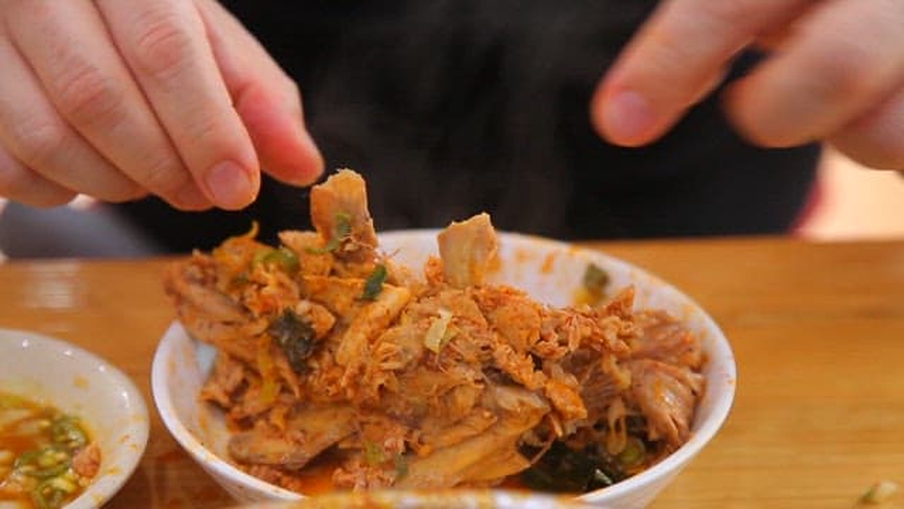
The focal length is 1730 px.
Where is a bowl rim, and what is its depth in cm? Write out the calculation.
Pixel: (592, 495)
Edges: (160, 410), (736, 368)
Span in pixels = √((736 - 160)² + (410 - 368)²) = 578 px
Physical span ≈ 13.2 cm
Distance from the camera = focal length × physical span / span in pixels = 1730 × 13.2 / 578 = 39.5 cm
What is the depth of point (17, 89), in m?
0.42
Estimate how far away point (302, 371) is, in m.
0.42
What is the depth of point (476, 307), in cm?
40.0
